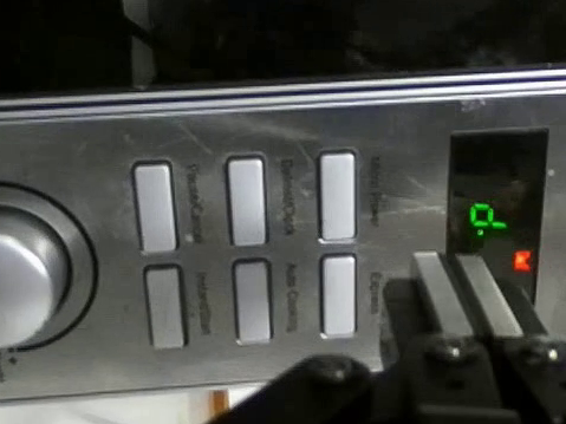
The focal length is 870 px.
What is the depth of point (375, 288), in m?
0.22
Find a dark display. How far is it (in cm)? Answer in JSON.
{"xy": [495, 208], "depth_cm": 21.6}
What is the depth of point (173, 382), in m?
0.23
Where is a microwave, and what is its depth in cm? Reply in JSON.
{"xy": [96, 58], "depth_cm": 19.5}
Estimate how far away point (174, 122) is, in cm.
20.2
